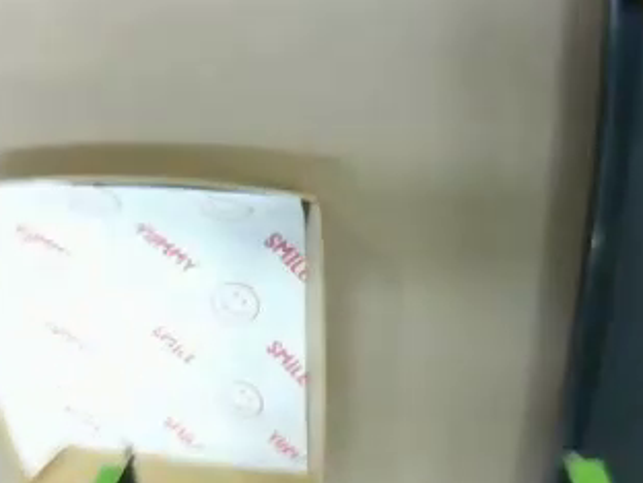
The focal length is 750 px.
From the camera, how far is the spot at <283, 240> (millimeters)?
254 millimeters
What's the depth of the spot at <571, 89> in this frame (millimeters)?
225 millimeters
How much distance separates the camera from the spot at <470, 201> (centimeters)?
24.4 centimeters
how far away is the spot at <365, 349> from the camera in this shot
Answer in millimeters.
271 millimeters
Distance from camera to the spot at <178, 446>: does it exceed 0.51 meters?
Nope
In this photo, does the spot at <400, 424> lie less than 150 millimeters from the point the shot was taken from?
Nope
